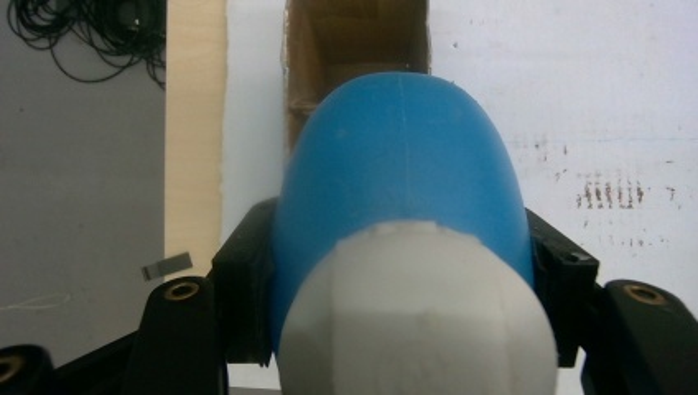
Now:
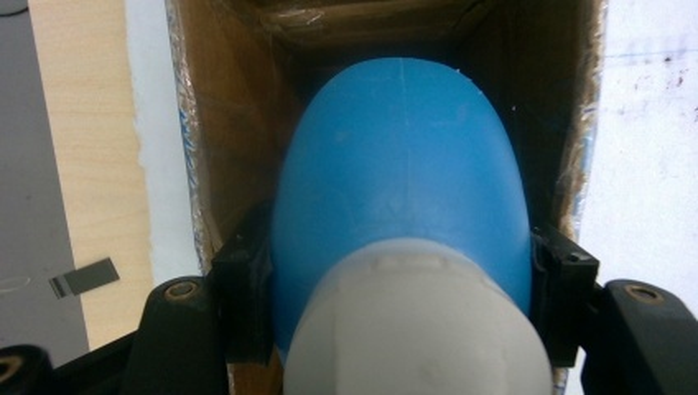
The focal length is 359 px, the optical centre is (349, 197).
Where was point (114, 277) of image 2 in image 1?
[189, 265]
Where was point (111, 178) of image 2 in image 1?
[198, 200]
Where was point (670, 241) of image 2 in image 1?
hidden
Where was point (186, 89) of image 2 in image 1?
[288, 152]
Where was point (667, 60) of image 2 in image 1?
[536, 146]
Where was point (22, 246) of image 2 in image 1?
[66, 268]
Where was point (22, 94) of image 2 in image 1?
[91, 142]
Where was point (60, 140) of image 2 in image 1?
[170, 174]
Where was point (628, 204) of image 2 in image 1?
hidden
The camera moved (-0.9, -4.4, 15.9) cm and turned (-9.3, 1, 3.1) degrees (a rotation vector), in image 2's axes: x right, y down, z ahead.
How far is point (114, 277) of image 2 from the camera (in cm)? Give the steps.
Same point in image 1: (189, 265)
Lens distortion: small
Without the rotation = (189, 265) rotated by (9.3, -1, -3.1) degrees = (187, 215)
Disparity in x = 187 − 114 = 73 px
Pixels from centre = 187 − 349 = -162 px
Depth = (focal length × move right − pixels from centre × move ahead) / disparity = (359 × (-0.9) − (-162) × 15.9) / 73 = (-323.1 − (-2575.8)) / 73 = 2252.7 / 73 = 30.9 cm
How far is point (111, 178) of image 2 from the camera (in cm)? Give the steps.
Same point in image 1: (198, 200)
Lens distortion: small
Without the rotation = (198, 200) rotated by (9.3, -1, -3.1) degrees = (188, 150)
Disparity in x = 188 − 111 = 77 px
Pixels from centre = 188 − 349 = -161 px
Depth = (focal length × move right − pixels from centre × move ahead) / disparity = (359 × (-0.9) − (-161) × 15.9) / 77 = (-323.1 − (-2559.9)) / 77 = 2236.8 / 77 = 29.0 cm
